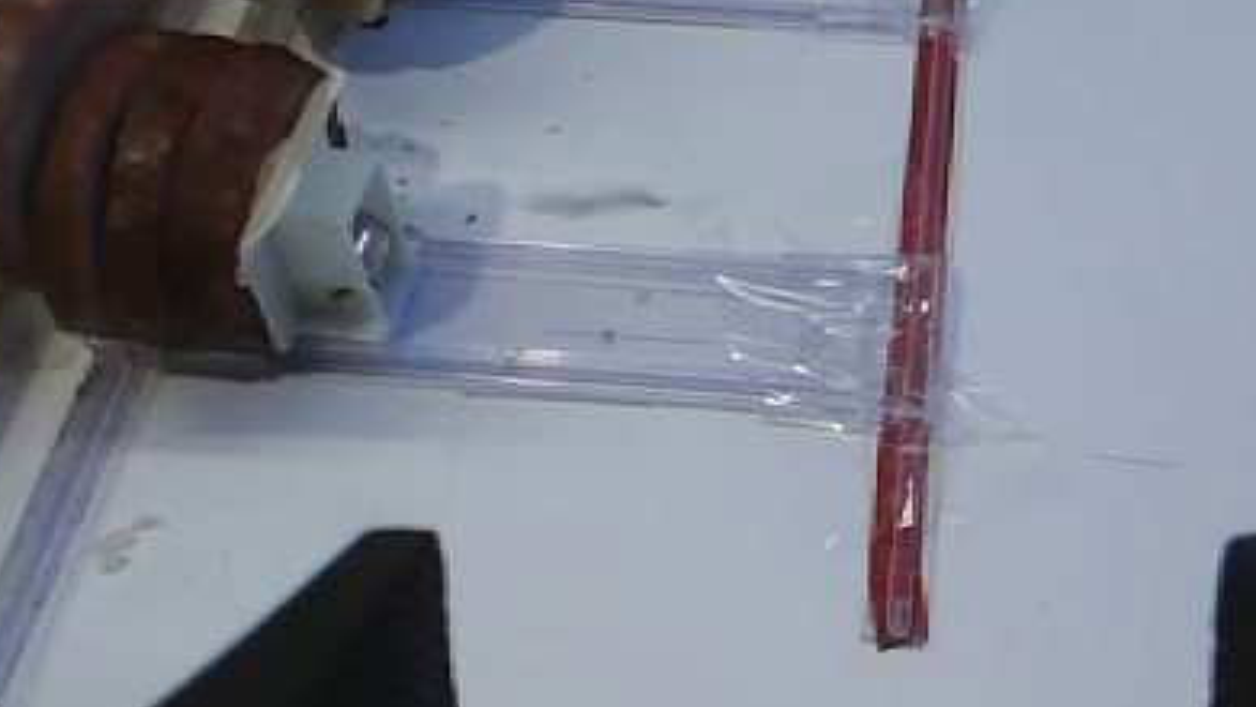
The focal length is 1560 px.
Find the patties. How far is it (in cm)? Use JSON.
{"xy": [117, 165], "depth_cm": 29.4}
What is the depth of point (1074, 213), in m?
0.35
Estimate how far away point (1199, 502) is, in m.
0.31
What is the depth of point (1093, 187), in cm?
35.9
